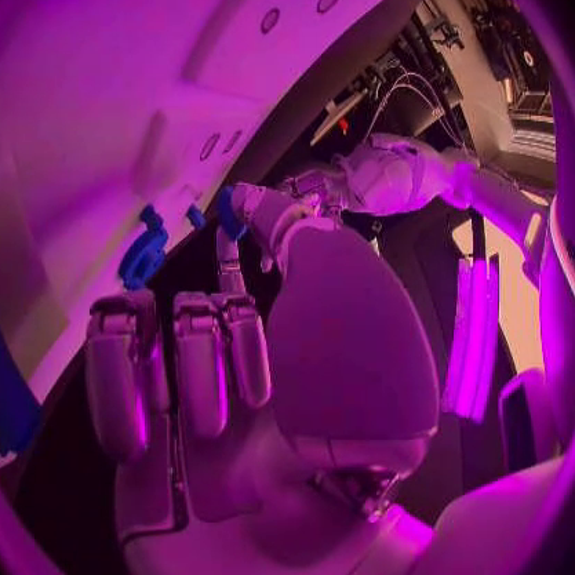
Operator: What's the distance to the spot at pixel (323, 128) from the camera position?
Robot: 50.9 inches
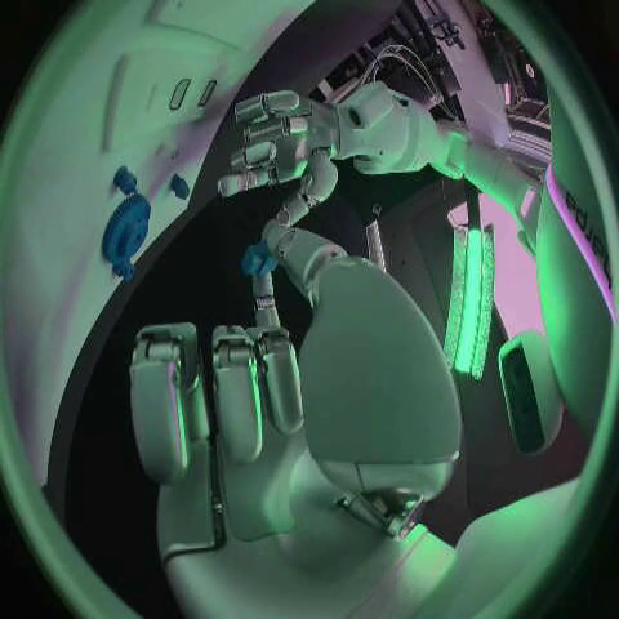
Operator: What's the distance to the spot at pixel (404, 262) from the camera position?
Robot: 76.3 inches
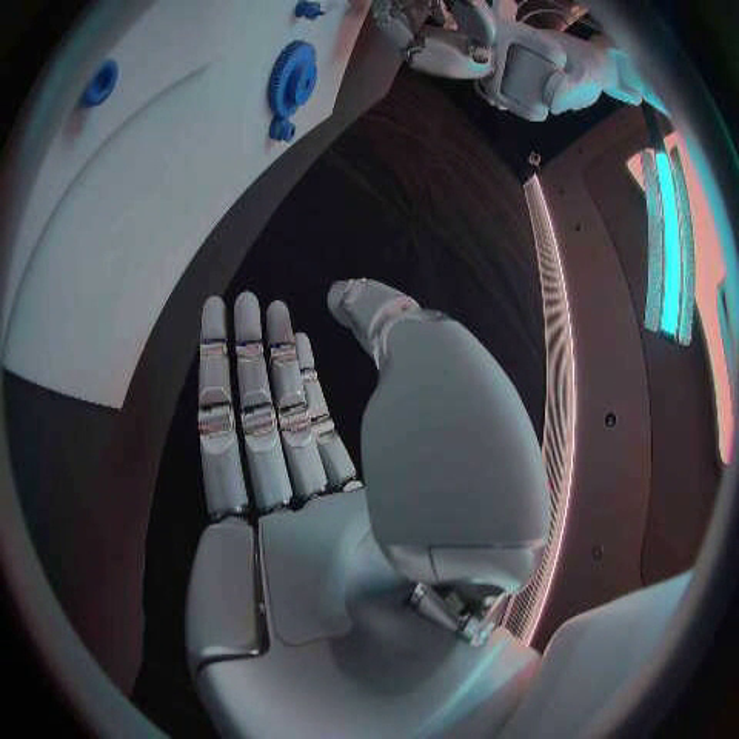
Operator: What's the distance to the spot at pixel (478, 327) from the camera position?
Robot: 36.5 inches
